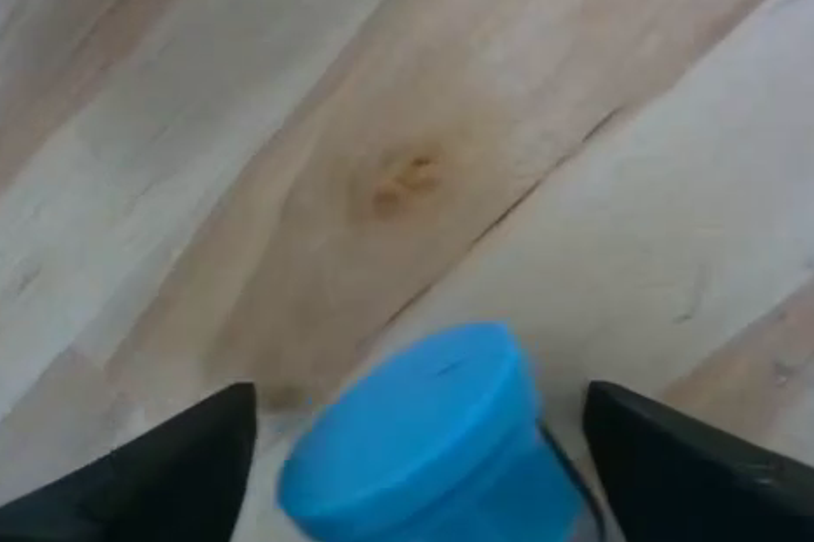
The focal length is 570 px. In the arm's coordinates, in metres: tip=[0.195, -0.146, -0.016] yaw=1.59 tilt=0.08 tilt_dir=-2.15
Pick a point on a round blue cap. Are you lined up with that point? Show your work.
Round blue cap: pixel (412, 443)
Going straight down, the gripper lands at: (425, 403)
Gap right in the image: about -0.002 m
Gap up in the image: about 0.006 m, after correcting for the viewing angle (in raw pixels, the point is below the landing spot)
Image right, in the arm's axes = (cos(yaw), sin(yaw)) = (cos(1.59), sin(1.59)) = (-0.019, 1.000)
Image up, in the arm's axes = (-sin(yaw), cos(yaw)) = (-1.000, -0.019)
Move = gap right * image right + gap up * image up = -0.002 * (-0.019, 1.000) + 0.006 * (-1.000, -0.019) = (-0.006, -0.002) m
New position = tip + move = (0.195, -0.146) + (-0.006, -0.002) = (0.189, -0.148) m
Length of the move = sqrt((-0.006)^2 + (-0.002)^2) = 0.006 m
Lined up (within 0.02 m)? 0.006 < 0.02, so yes
